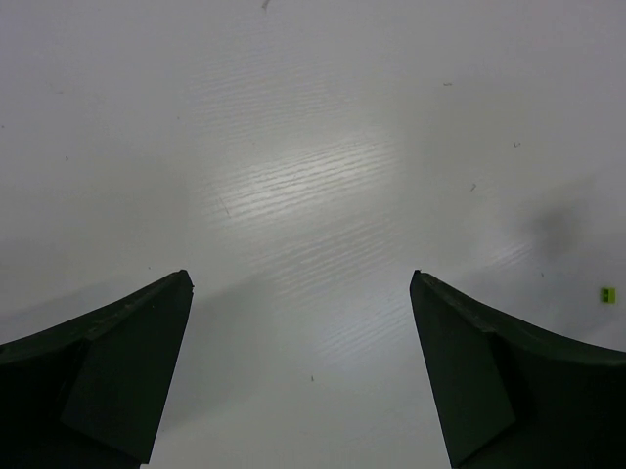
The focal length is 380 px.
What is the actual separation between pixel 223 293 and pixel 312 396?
0.098 metres

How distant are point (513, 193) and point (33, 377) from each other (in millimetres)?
361

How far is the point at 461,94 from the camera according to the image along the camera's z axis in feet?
1.044

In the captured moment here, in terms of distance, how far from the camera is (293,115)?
0.262m

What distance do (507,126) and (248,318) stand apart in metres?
0.276

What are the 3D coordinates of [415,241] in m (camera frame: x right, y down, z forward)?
(0.077, 0.005, 0.301)

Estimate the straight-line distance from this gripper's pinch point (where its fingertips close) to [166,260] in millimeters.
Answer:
118

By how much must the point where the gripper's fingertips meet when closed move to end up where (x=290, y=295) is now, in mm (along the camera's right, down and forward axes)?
(-11, 23, 113)

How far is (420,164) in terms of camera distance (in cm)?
30.2

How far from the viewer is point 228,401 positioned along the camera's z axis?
24.7 centimetres

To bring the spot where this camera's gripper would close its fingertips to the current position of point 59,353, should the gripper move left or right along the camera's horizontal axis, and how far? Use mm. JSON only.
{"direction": "left", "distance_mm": 44}

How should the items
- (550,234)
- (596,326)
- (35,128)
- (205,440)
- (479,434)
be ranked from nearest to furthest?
1. (479,434)
2. (35,128)
3. (205,440)
4. (550,234)
5. (596,326)

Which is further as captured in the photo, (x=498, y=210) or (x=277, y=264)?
(x=498, y=210)

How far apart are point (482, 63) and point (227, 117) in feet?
0.748

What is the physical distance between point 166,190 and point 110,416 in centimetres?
16.3

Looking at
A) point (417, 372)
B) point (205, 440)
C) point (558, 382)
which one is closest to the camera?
point (558, 382)

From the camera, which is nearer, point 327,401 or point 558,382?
point 558,382

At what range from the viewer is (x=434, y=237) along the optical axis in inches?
12.13

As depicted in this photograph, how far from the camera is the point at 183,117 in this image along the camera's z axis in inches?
9.26

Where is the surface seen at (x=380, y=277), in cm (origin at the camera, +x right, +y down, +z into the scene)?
(4.8, 3.2, 28.9)

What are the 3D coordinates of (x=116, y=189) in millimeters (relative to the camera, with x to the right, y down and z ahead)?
(-116, -27, 221)

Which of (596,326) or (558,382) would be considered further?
(596,326)

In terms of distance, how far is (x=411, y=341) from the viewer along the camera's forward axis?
0.984 ft

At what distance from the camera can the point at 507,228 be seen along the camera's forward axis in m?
0.339

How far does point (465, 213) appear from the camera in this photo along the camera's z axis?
320mm

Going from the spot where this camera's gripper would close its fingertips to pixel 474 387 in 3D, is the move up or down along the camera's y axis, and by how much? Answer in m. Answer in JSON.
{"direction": "down", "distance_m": 0.019}
